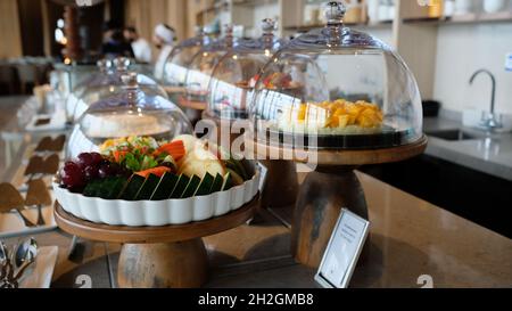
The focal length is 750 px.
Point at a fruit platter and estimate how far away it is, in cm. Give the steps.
Pixel: (154, 181)
Opposite edges: (54, 186), (258, 179)
Size in the image = sqrt((258 - 54)^2 + (186 - 179)^2) = 204 px
Actual size ≈ 28.4 cm
Depth = focal length * actual size / size in the image = 750 * 28.4 / 204 = 104.4 cm
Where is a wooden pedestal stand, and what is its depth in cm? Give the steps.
Pixel: (159, 247)
Opposite edges: (57, 222), (250, 218)
Size in the image = sqrt((250 - 57)^2 + (222 - 218)^2) = 193 px
Actual size ≈ 27.9 cm
Depth = focal length * actual size / size in the image = 750 * 27.9 / 193 = 108.4 cm
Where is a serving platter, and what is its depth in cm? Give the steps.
Pixel: (156, 206)
Opposite edges: (67, 211), (252, 199)
Size in the image = sqrt((252 - 67)^2 + (211 - 199)^2) = 185 px
Actual size ≈ 24.7 cm
Depth = focal length * actual size / size in the image = 750 * 24.7 / 185 = 100.1 cm
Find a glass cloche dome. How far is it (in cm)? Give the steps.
Pixel: (128, 119)
Opposite edges: (73, 131), (179, 108)
Size in the image = sqrt((179 - 73)^2 + (131 - 108)^2) = 108 px
Actual size ≈ 21.5 cm
Depth = focal length * actual size / size in the image = 750 * 21.5 / 108 = 149.3 cm
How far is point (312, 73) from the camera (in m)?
1.60
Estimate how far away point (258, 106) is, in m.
1.31
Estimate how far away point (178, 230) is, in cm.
100.1
